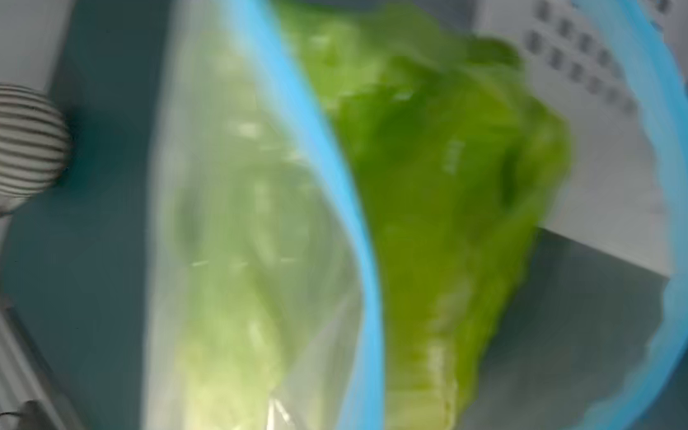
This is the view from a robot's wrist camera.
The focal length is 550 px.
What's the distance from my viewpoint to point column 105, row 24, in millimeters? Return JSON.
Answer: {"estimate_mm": 599}
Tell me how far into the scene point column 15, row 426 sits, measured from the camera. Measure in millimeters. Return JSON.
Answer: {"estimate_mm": 573}
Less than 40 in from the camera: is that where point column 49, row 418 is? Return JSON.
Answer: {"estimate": true}
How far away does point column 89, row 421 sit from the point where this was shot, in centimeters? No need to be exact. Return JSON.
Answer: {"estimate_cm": 52}
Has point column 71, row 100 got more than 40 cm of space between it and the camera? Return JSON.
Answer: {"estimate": true}
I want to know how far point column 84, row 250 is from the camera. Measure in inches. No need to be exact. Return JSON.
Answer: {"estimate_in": 22}
